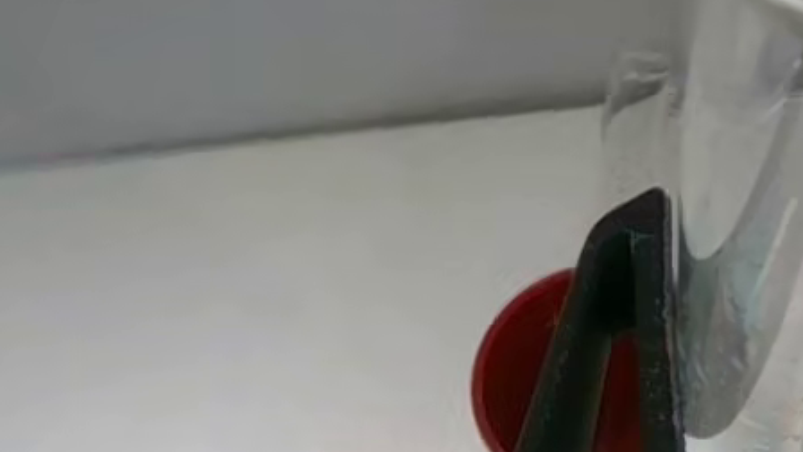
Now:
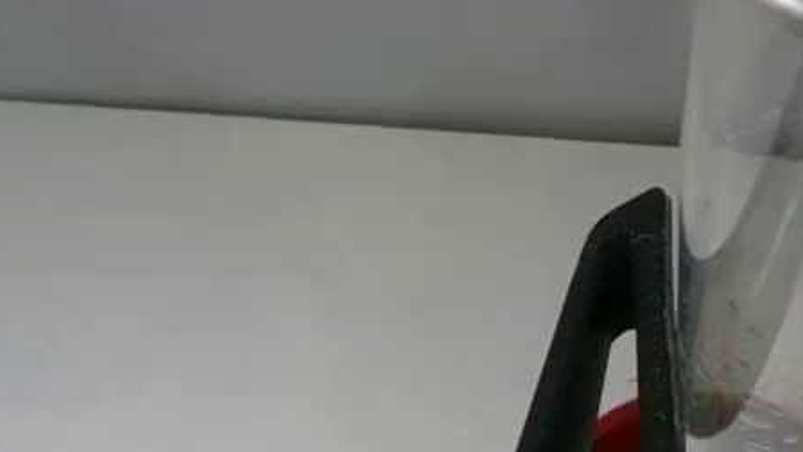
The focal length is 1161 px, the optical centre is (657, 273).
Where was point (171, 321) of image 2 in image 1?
[216, 306]
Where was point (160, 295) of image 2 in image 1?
[204, 288]
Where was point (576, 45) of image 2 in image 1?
[480, 45]
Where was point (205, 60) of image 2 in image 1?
[206, 107]
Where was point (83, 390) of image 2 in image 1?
[161, 365]
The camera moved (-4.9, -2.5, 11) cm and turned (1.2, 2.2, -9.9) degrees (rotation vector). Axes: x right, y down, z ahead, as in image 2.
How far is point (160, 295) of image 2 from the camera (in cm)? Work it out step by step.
In image 1: (204, 288)
Lens distortion: small
Without the rotation = (204, 288) rotated by (-1.2, -2.2, 9.9) degrees = (154, 229)
Parallax in y = 229 - 295 = -66 px
Pixels from centre = 229 - 273 = -44 px
Depth = (focal length · move down - pixels from centre · move ahead) / parallax = (1161 · (-2.5) - (-44) · 11) / (-66) = (-2902.5 - (-484)) / (-66) = -2418.5 / (-66) = 36.6 cm
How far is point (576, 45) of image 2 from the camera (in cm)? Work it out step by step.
In image 1: (480, 45)
Lens distortion: small
Without the rotation = (480, 45) rotated by (-1.2, -2.2, 9.9) degrees = (475, 38)
Parallax in x = 475 - 576 = -101 px
Pixels from centre = 475 - 657 = -182 px
Depth = (focal length · move right - pixels from centre · move ahead) / parallax = (1161 · (-4.9) - (-182) · 11) / (-101) = (-5688.9 - (-2002)) / (-101) = -3686.9 / (-101) = 36.5 cm
